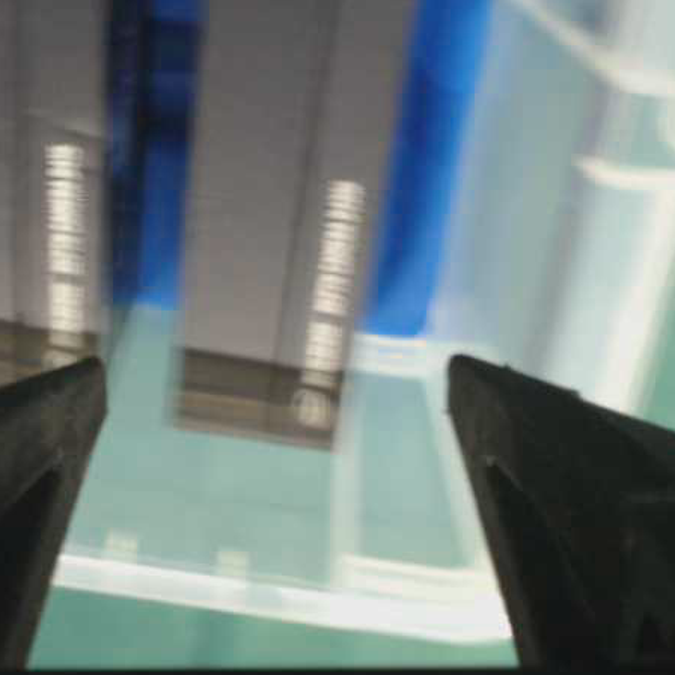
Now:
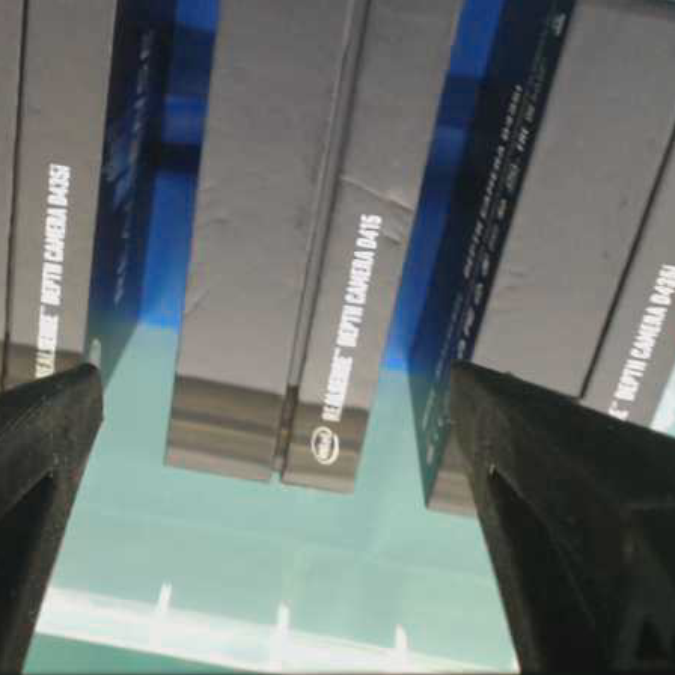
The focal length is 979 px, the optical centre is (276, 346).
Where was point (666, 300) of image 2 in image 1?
[343, 215]
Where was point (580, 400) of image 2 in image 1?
[283, 319]
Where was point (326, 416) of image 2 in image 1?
[55, 341]
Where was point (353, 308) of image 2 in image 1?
[58, 235]
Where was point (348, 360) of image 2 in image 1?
[64, 286]
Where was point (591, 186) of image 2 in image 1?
[257, 108]
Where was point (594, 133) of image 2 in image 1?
[251, 58]
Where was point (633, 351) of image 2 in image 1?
[320, 266]
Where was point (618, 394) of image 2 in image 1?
[316, 307]
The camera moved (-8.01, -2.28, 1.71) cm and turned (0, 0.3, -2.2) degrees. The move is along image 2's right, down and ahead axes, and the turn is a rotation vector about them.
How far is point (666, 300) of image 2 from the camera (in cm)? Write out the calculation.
Same point in image 1: (343, 215)
Lens distortion: small
Without the rotation = (343, 215) rotated by (0, -0.3, 2.2) degrees = (343, 218)
Shift in x = 343 - 666 = -323 px
Pixels from centre = 343 - 276 = 67 px
Depth = (focal length × move right - pixels from centre × move ahead) / shift = (979 × (-8.01) - 67 × 1.71) / (-323) = (-7841.79 - 114.57) / (-323) = -7956.36 / (-323) = 24.6 cm
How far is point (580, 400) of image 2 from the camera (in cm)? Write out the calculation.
Same point in image 1: (283, 319)
Lens distortion: small
Without the rotation = (283, 319) rotated by (0, -0.3, 2.2) degrees = (279, 319)
Shift in x = 279 - 580 = -301 px
Pixels from centre = 279 - 276 = 3 px
Depth = (focal length × move right - pixels from centre × move ahead) / shift = (979 × (-8.01) - 3 × 1.71) / (-301) = (-7841.79 - 5.13) / (-301) = -7846.92 / (-301) = 26.1 cm
